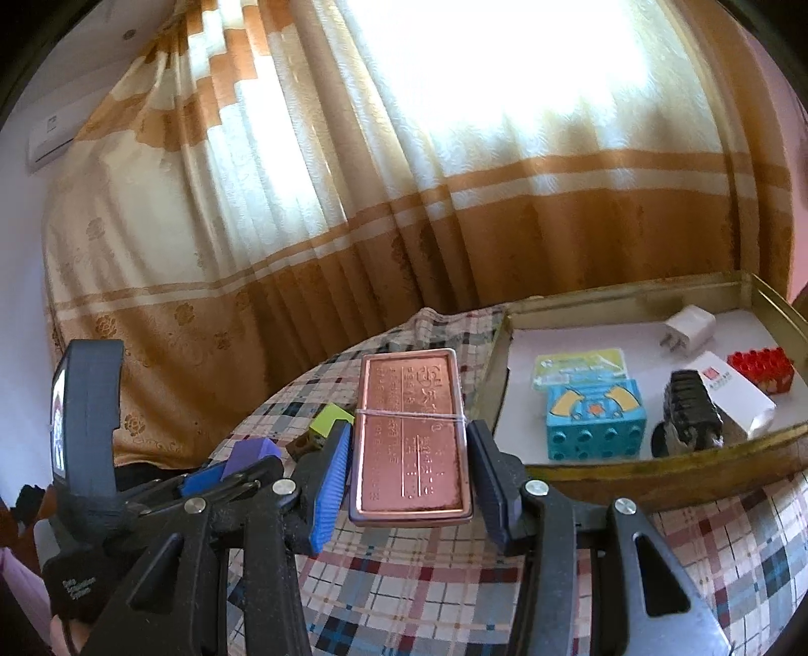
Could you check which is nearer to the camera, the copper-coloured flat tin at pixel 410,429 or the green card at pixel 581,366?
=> the copper-coloured flat tin
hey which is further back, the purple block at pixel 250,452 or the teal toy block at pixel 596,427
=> the purple block
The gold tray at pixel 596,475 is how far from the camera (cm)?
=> 11.6 centimeters
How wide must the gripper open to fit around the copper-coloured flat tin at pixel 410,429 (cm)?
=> 4.1 centimeters
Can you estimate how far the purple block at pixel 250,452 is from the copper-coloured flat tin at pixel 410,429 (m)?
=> 0.141 meters
